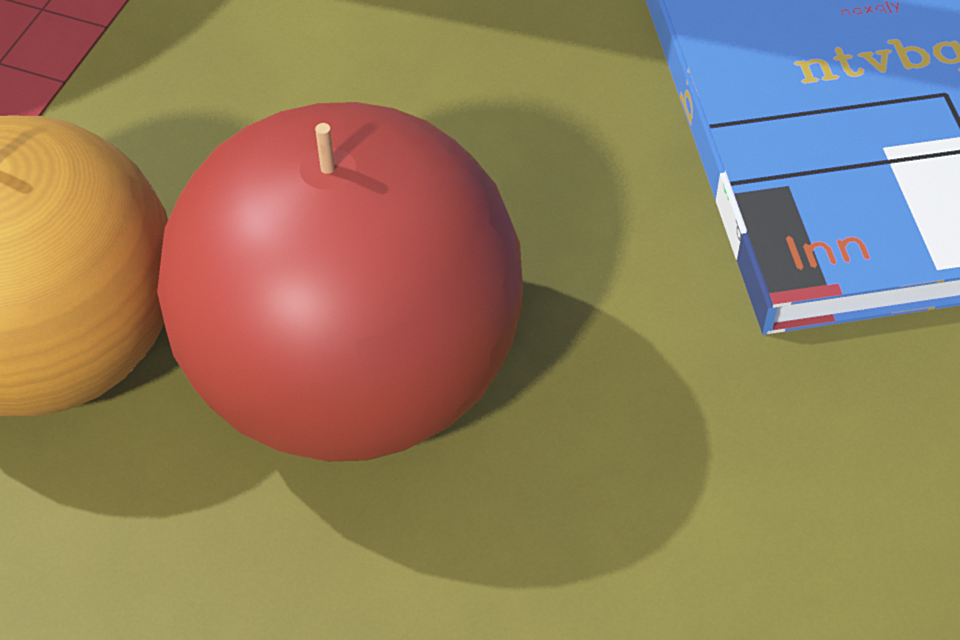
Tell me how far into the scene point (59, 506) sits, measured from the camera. about 31.8 centimeters
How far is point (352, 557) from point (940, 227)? about 14.4 centimeters
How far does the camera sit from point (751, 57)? about 37.8 centimeters
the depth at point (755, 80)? about 37.3 centimeters
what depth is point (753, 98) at about 36.9 centimeters
